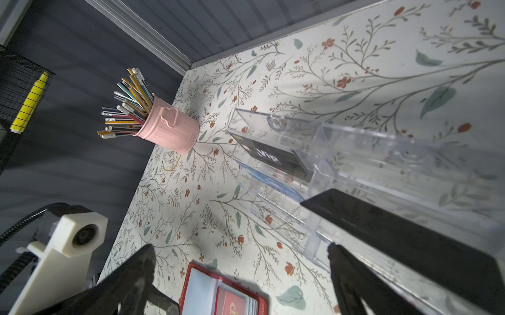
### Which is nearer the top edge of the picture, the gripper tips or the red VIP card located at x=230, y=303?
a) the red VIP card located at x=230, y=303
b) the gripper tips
b)

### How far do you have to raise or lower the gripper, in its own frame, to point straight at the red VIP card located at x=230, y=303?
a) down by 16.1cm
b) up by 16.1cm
a)

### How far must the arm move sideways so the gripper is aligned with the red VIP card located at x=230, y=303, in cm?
Left by 1.8cm.

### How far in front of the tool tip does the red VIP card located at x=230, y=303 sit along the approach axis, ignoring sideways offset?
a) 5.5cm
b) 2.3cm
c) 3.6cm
a)

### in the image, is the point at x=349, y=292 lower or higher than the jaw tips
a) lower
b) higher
a)

